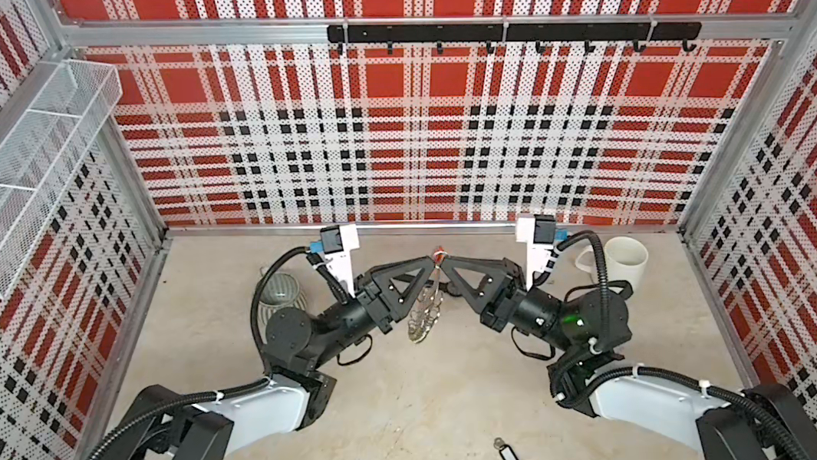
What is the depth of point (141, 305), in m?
1.16
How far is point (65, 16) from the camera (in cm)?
91.2
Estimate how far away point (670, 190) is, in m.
1.22
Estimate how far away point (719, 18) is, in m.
0.92
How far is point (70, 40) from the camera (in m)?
0.92
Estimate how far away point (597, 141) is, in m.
1.14
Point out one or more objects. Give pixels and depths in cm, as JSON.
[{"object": "black key fob", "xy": [505, 451], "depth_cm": 90.9}, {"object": "white wire mesh basket", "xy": [69, 114], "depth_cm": 82.2}]
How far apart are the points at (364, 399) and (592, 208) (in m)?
0.68
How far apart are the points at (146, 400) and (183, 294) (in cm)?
67.1
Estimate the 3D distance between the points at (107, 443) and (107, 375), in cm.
69.3
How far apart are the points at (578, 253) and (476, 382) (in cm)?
34.0
